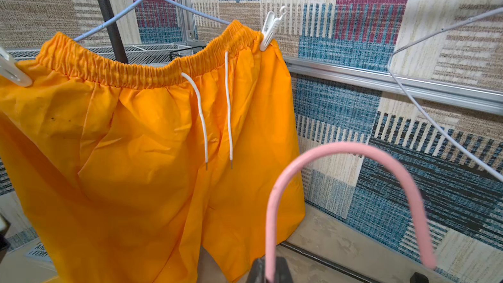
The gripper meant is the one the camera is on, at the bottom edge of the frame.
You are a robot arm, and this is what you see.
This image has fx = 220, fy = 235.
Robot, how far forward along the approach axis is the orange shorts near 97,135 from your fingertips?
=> Close to 196 millimetres.
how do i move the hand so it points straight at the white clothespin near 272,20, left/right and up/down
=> It needs 4 millimetres right and 108 millimetres up.
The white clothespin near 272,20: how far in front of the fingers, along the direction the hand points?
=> Estimated 368 millimetres.
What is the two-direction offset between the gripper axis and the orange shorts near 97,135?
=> It's 226 millimetres left and 22 millimetres down.
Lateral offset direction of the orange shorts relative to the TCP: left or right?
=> Hmm, left.
